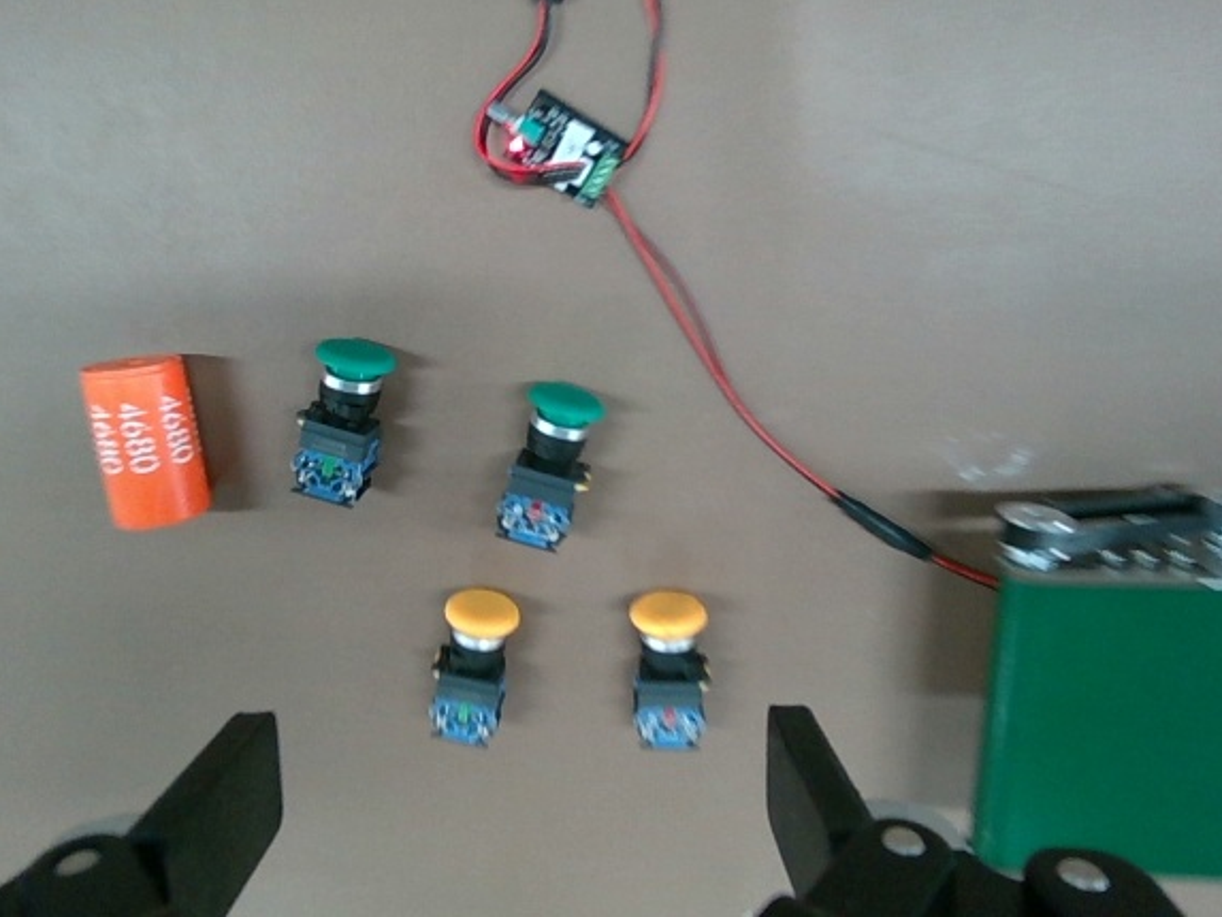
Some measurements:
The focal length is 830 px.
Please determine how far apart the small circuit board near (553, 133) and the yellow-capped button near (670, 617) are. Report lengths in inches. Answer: 9.6
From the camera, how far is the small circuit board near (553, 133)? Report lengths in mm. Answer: 381
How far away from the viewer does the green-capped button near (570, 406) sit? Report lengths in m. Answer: 0.395
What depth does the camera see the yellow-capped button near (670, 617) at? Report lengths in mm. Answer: 421
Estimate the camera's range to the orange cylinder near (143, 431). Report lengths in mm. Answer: 398
